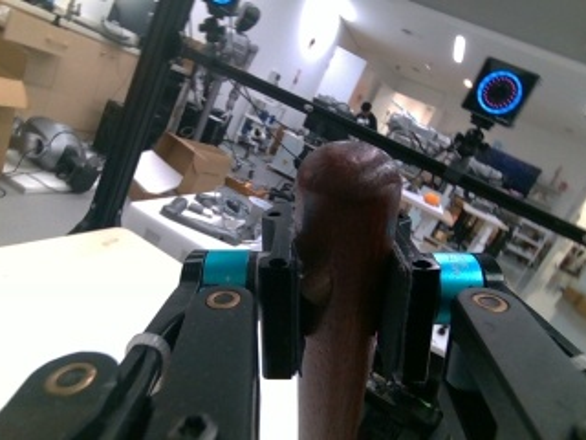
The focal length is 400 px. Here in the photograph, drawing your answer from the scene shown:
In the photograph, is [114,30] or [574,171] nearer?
[114,30]

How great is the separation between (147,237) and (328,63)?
4512mm

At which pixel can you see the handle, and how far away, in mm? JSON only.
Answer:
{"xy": [347, 211], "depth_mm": 83}

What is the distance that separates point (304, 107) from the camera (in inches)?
45.50

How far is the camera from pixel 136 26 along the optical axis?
11.128 ft

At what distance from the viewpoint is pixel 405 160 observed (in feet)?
3.531

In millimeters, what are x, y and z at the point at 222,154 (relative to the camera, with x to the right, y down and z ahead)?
(-540, -499, 3056)

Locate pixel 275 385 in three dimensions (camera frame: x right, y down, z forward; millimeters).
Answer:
(-23, 220, 528)

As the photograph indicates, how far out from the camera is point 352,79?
5442 millimetres

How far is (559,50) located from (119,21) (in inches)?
193.69

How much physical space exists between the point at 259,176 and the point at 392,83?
2368mm

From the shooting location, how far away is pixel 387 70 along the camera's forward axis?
5.520 meters

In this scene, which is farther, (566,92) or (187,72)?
(566,92)

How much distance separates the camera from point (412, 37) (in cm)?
532.5

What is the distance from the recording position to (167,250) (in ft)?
6.258

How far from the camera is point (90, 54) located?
2774mm

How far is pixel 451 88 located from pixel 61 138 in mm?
4750

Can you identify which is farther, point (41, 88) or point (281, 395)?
point (41, 88)
